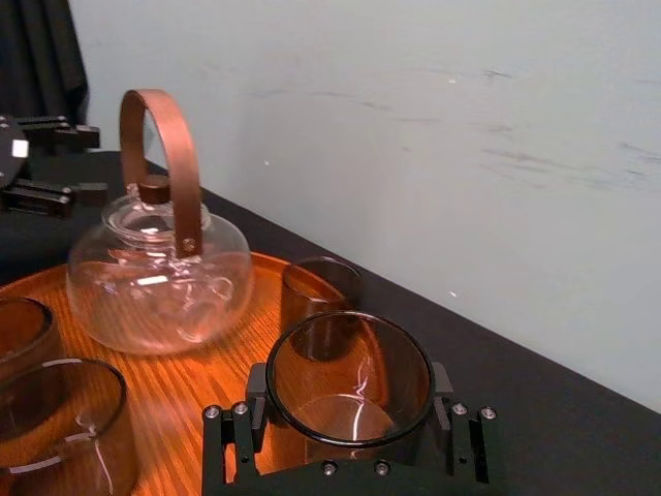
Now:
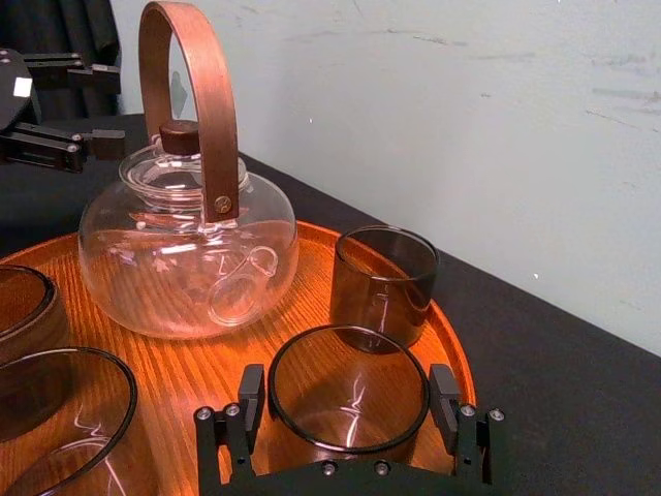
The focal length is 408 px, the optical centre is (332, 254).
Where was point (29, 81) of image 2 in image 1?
[25, 143]
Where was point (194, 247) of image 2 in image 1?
[165, 278]
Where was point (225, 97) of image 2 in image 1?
[191, 164]
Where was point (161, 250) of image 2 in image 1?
[138, 281]
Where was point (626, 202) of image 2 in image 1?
[512, 234]
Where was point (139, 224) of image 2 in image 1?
[121, 261]
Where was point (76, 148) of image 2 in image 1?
[67, 199]
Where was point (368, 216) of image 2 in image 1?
[317, 246]
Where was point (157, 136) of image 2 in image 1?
[133, 186]
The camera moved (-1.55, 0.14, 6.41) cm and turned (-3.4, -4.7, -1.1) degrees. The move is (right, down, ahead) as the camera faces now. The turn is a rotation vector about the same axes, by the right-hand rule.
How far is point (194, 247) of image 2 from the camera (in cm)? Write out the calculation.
In image 1: (165, 278)
Lens distortion: small
Corrected for the turn = (165, 278) rotated by (3.4, 4.7, 1.1) degrees = (203, 251)
Disparity in x = 203 - 194 = 9 px, too small to triangulate
Depth ≈ 22.7 cm
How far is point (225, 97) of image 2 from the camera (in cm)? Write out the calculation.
In image 1: (191, 164)
Lens distortion: small
Corrected for the turn = (191, 164) rotated by (3.4, 4.7, 1.1) degrees = (228, 138)
Disparity in y = 138 - 97 = 41 px
Pixels from centre = 138 - 254 = -116 px
Depth = (focal length · move down - pixels from centre · move ahead) / disparity = (408 · 0.14 - (-116) · 6.41) / 41 = (57.12 - (-743.56)) / 41 = 800.68 / 41 = 19.5 cm
